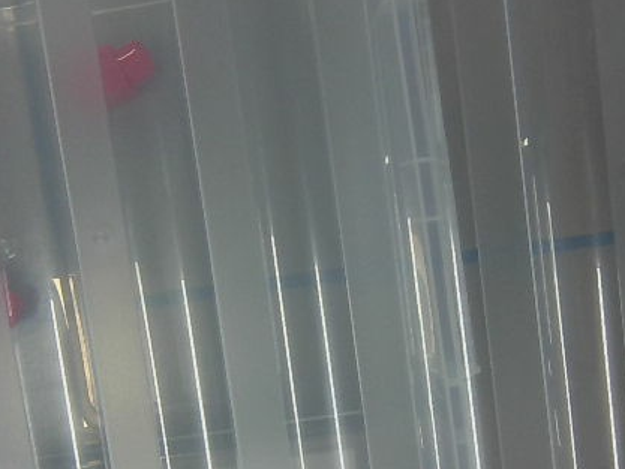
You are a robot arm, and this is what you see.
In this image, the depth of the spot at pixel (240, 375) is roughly 0.51m.
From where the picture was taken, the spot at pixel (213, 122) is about 0.50m away.
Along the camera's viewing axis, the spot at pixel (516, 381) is 0.50m out.
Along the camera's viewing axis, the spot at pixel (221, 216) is 0.50m out.
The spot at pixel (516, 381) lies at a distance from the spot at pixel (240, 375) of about 0.20m.
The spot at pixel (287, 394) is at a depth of 0.50m.
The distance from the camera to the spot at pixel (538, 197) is 0.49m.
